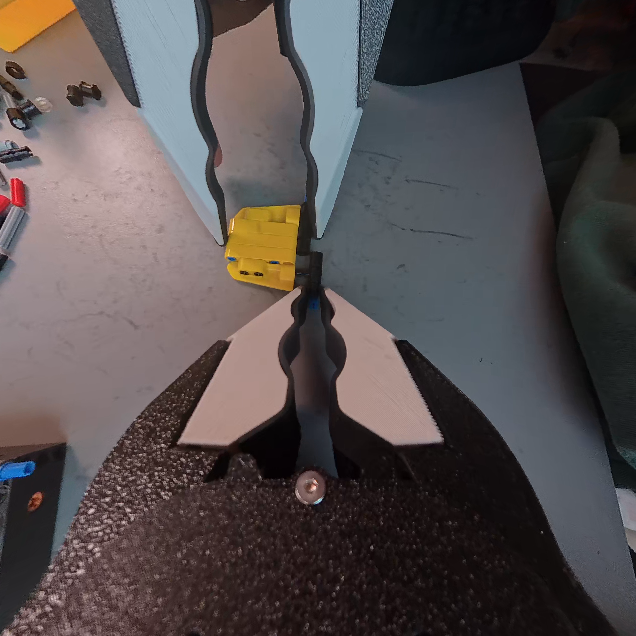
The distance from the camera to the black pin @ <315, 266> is 149 millimetres.
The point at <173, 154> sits 110 millimetres from the camera.
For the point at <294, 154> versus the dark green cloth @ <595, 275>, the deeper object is the point at <294, 154>.
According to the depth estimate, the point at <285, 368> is 90 millimetres from the camera.
